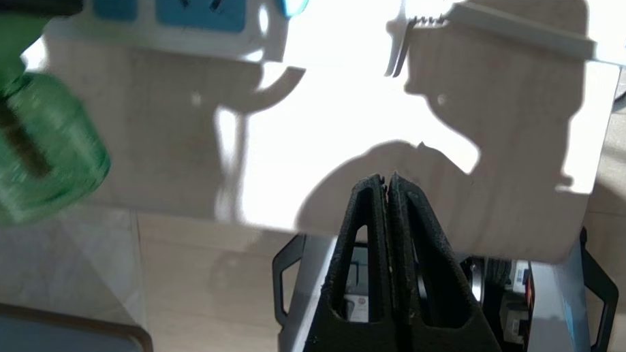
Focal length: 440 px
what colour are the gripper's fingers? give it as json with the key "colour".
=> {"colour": "black"}
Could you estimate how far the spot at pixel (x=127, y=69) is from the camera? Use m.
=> ~0.206 m
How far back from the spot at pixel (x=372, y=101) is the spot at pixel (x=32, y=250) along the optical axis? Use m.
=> ~1.133 m
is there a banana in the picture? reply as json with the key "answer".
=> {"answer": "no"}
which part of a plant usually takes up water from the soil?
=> the roots
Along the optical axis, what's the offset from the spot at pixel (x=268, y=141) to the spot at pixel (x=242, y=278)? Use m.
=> ~0.930 m
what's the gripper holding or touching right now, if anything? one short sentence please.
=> the gripper isn't holding anything.
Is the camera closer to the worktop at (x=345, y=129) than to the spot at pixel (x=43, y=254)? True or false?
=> true
